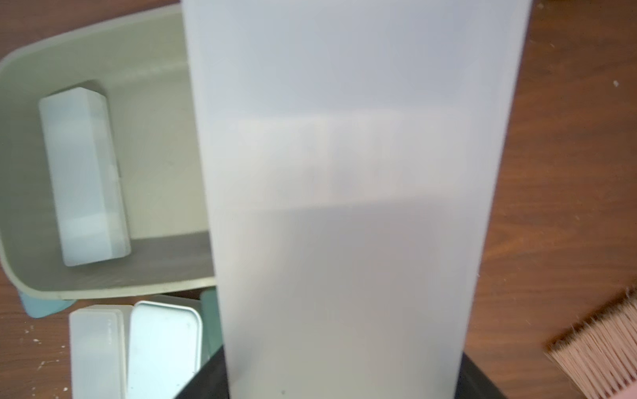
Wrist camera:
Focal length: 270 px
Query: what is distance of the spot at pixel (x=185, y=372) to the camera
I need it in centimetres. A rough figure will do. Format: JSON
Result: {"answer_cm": 29}
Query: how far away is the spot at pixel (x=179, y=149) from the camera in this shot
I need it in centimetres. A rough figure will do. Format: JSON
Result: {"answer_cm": 34}
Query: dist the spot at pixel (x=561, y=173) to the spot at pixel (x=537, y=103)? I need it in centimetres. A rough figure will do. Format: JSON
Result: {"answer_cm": 7}
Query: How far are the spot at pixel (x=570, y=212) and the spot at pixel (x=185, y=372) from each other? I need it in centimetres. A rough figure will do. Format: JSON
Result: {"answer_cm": 44}
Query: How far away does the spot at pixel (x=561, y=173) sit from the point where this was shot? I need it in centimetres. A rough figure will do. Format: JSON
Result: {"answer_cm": 27}
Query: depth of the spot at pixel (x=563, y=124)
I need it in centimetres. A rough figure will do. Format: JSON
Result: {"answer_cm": 27}
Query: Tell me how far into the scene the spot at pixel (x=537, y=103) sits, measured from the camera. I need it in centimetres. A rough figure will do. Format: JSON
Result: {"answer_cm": 27}
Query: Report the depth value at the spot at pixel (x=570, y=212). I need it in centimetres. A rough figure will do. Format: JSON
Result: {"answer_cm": 27}
